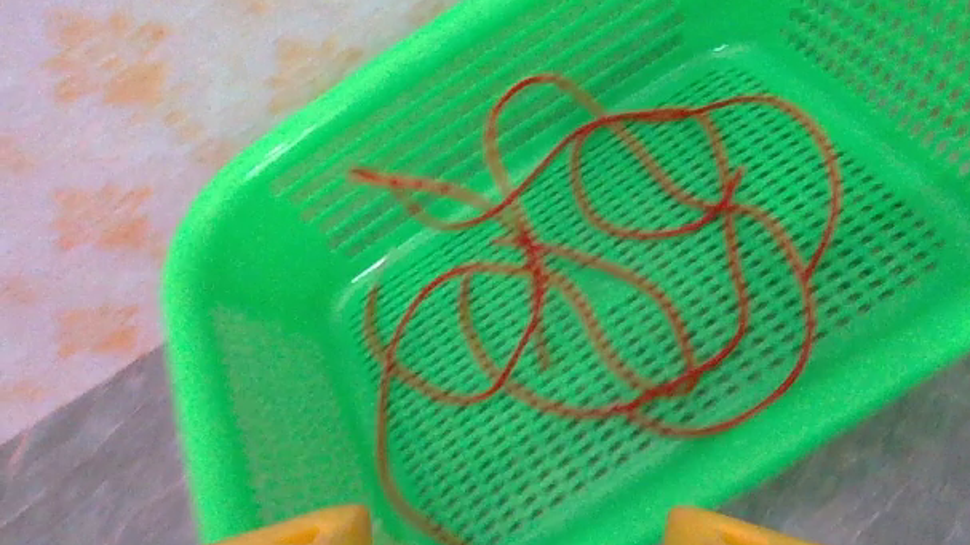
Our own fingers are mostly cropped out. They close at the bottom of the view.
How far should you strafe to line up with the green basket at <882, 26>? Answer in mm. right: 166
As viewed from the wrist camera, by how much is the green basket at <882, 26> above or below the gripper's line? Answer in mm. up: 62
After a 100 millimeters push forward along its pointing axis, is the end effector still shy of the green basket at <882, 26>? yes
